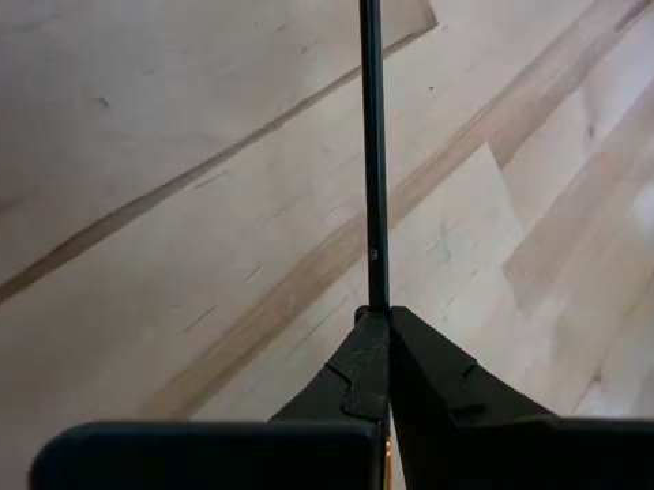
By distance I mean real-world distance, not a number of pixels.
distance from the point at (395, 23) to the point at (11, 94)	4.1 inches
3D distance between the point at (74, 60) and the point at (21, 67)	0.4 inches
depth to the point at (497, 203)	6.5 inches
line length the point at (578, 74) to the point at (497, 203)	3.4 inches
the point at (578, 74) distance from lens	7.7 inches
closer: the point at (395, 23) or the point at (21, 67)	The point at (21, 67)
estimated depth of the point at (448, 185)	5.9 inches
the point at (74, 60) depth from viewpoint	3.5 inches
